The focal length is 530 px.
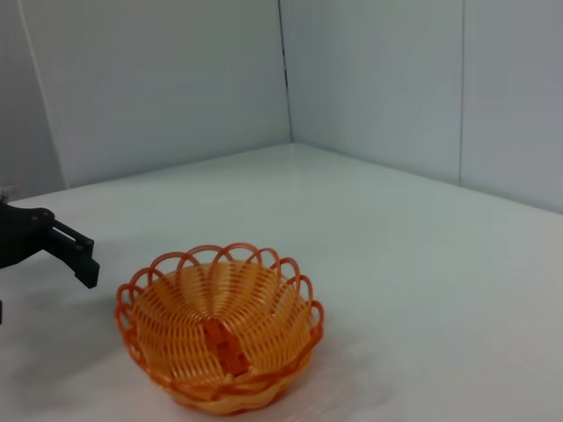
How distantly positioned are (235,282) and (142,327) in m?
0.09

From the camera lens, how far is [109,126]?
0.86 metres

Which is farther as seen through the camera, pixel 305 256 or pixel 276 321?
pixel 305 256

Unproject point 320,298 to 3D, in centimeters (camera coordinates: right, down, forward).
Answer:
(2.7, 7.0, 42.9)

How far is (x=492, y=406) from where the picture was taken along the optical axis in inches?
11.72

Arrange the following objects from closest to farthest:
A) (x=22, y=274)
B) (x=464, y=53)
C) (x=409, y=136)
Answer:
(x=22, y=274) < (x=464, y=53) < (x=409, y=136)

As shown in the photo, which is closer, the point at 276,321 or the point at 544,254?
the point at 276,321

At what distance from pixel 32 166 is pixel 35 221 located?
0.57 m

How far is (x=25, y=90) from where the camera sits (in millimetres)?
835

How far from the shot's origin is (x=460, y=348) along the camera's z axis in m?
0.35

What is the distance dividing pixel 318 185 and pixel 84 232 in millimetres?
303

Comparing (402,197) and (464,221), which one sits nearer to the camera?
(464,221)

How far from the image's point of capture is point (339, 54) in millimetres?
832

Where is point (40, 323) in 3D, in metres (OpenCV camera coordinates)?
(-0.200, 0.090, 0.436)

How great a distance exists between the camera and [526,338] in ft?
1.16

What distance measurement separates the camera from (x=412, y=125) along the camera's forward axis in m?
0.72

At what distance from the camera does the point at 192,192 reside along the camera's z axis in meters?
0.75

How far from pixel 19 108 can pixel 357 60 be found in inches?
21.34

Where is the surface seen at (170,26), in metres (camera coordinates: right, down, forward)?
(-0.190, -0.302, 0.872)

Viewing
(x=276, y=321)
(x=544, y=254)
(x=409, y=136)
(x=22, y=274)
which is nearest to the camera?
(x=276, y=321)

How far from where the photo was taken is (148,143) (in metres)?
0.90

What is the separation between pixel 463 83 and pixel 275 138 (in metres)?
0.45

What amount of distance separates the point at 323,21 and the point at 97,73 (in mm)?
363
